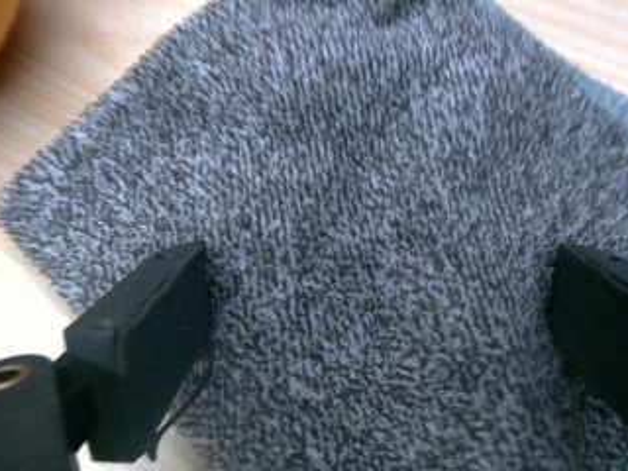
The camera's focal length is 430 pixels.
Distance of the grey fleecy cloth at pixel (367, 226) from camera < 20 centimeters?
Yes

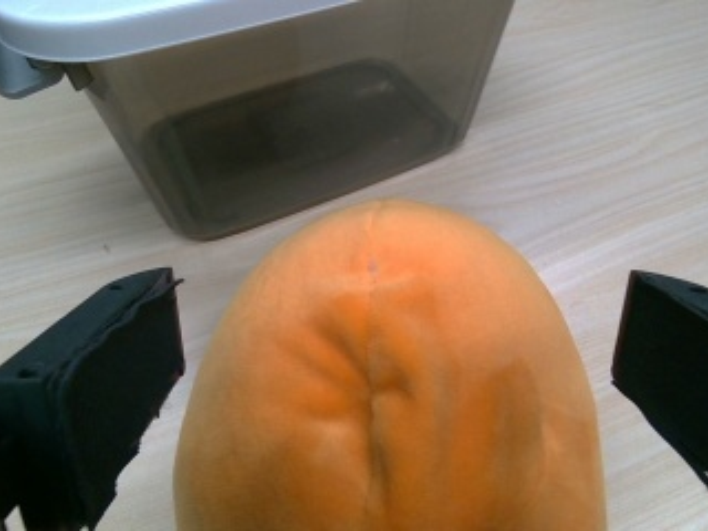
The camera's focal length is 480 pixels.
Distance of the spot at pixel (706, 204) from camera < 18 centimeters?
No

